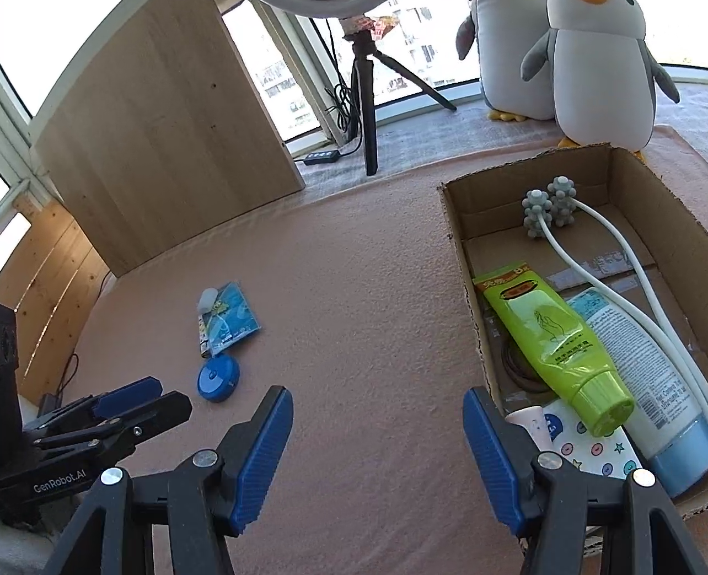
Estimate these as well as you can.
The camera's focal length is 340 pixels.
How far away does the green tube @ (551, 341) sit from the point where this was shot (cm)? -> The depth is 16.5 cm.
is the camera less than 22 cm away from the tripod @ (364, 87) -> no
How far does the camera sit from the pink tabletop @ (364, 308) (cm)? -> 29.5 cm, roughly.
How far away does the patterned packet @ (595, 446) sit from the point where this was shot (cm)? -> 12.3 cm, roughly.
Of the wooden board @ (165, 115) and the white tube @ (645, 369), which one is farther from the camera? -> My answer is the wooden board.
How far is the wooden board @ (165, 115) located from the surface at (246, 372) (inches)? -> Straight line: 16.5 in.
